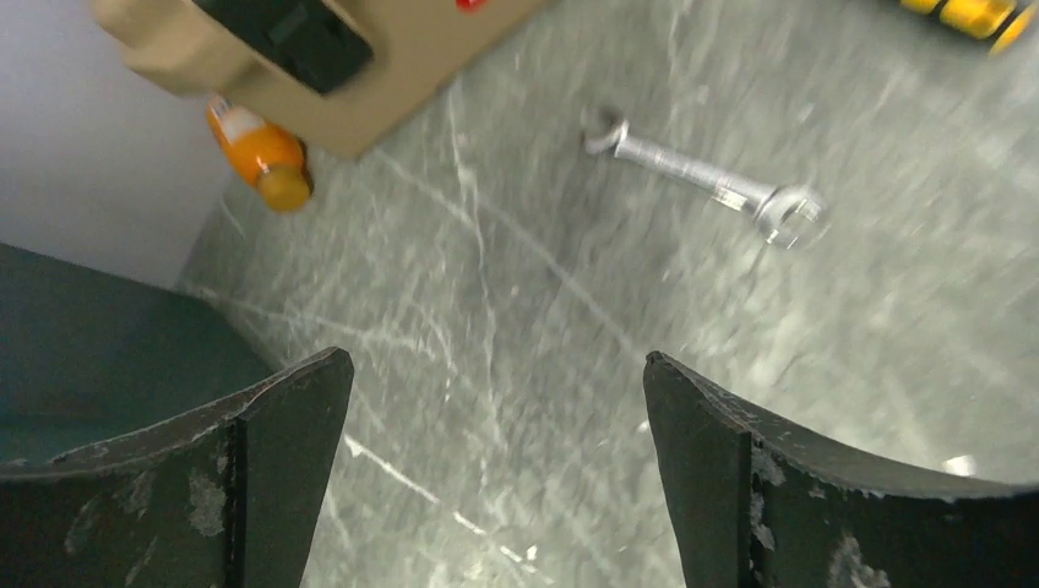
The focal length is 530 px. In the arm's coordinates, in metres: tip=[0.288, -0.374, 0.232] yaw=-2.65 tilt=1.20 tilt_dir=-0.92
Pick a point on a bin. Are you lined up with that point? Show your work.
Bin: at (75, 344)
Where the gripper would land, going straight down: (637, 410)
Offset right in the picture: about -0.305 m
Offset up in the picture: about 0.033 m
Picture right, in the arm's axes = (cos(yaw), sin(yaw)) = (cos(-2.65), sin(-2.65)) = (-0.882, -0.472)
Picture up, in the arm's axes = (-sin(yaw), cos(yaw)) = (0.472, -0.882)
Move = offset right * picture right + offset up * picture up = -0.305 * (-0.882, -0.472) + 0.033 * (0.472, -0.882) = (0.285, 0.115) m
Target = tip + move = (0.288, -0.374) + (0.285, 0.115) = (0.573, -0.259) m
Length of the move = sqrt(0.285^2 + 0.115^2) = 0.307 m
Lined up (within 0.02 m)? 0.307 >= 0.02, so no
